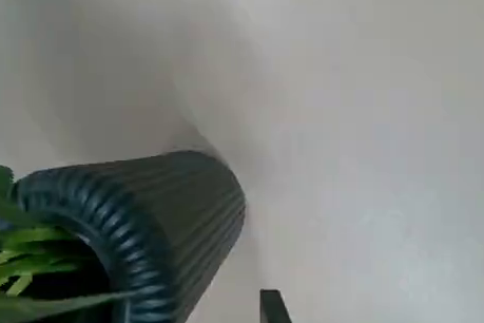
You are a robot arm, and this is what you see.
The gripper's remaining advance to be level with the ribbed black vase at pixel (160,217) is 2.5 centimeters.
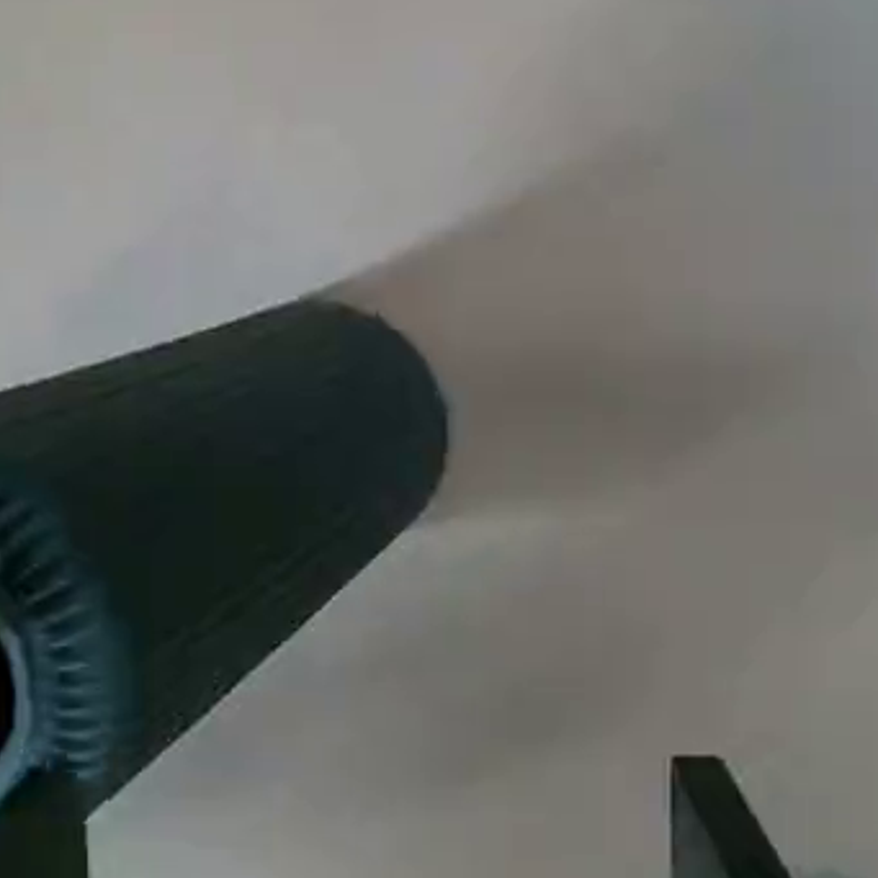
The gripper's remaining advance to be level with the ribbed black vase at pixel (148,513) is 4.4 centimeters.
